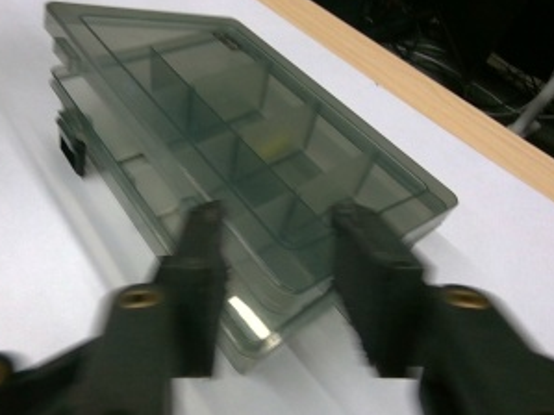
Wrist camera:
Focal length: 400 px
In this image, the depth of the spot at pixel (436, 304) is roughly 72 mm.
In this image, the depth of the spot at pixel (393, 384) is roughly 192 mm.
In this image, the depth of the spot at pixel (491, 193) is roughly 294 mm.
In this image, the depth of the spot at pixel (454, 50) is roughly 1646 mm.
